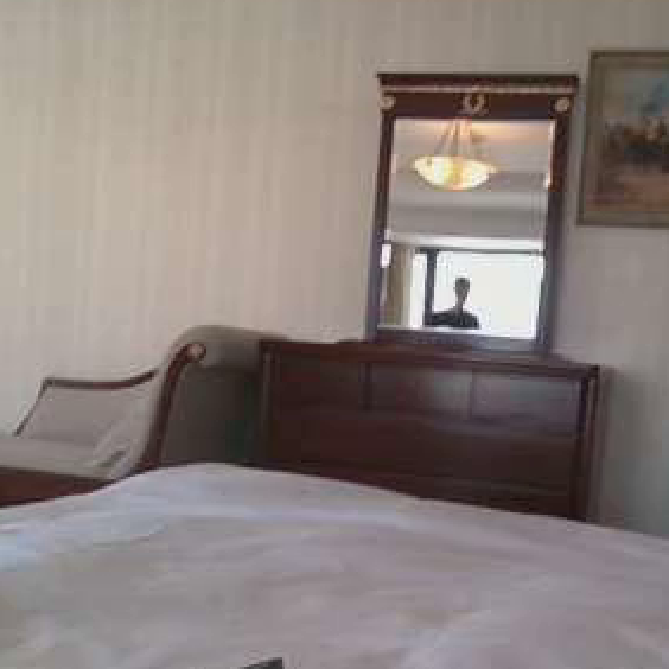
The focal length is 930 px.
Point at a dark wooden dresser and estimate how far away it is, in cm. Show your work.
Position in the image: (485, 428)
Edges: (261, 412), (594, 440)
Size in pixels = sqrt((594 - 261)^2 + (440 - 412)^2) = 334 px
Physical size ≈ 112.9 cm
Depth = focal length * physical size / size in pixels = 930 * 112.9 / 334 = 314.4 cm
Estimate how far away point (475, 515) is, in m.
1.36
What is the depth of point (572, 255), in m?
3.35
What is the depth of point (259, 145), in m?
3.61
